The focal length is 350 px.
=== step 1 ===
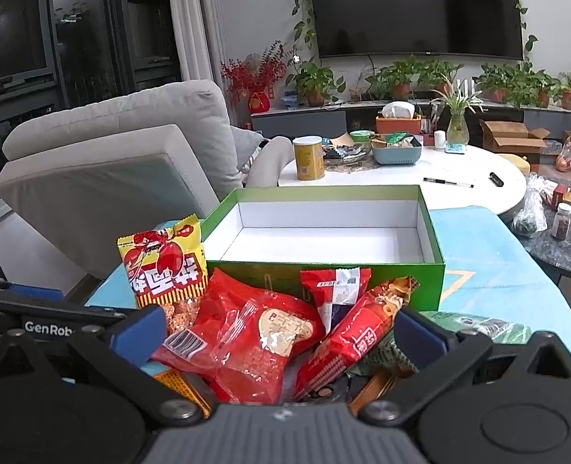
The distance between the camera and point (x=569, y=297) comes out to 0.60 meters.
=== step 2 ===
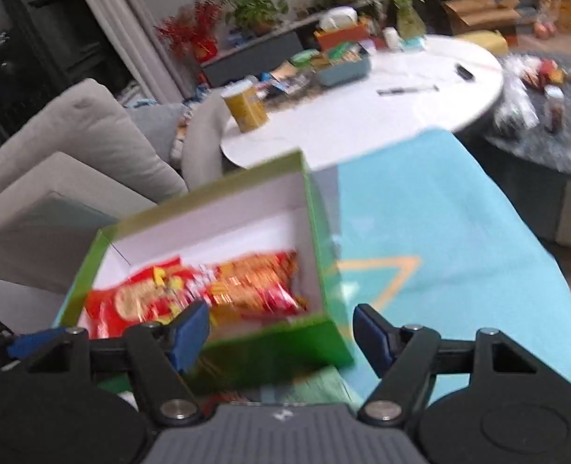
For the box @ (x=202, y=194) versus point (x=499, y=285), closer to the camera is point (x=499, y=285).
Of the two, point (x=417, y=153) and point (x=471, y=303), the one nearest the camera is point (x=471, y=303).
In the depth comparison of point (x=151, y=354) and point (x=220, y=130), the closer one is point (x=151, y=354).
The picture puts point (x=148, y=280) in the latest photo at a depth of 0.31 meters.
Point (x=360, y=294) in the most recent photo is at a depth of 0.27 meters.
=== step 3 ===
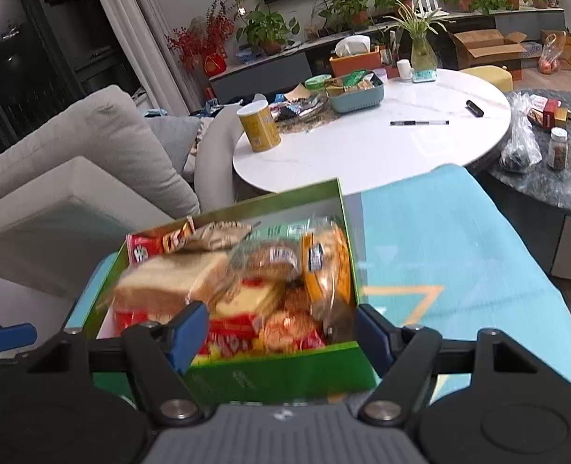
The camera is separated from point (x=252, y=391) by 0.25 meters.
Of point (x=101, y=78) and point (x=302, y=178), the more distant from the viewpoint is point (x=101, y=78).
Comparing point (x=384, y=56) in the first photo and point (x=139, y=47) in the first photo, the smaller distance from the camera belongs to point (x=139, y=47) in the first photo.
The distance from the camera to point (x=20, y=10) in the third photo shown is 1.13 meters.
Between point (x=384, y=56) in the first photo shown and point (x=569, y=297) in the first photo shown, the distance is 2.12 meters.
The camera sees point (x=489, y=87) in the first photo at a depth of 2.02 meters.
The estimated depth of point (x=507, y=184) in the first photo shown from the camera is 0.81 meters.
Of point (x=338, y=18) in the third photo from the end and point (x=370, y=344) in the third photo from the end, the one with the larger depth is point (x=338, y=18) in the third photo from the end.
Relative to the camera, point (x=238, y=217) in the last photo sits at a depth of 0.39 meters.
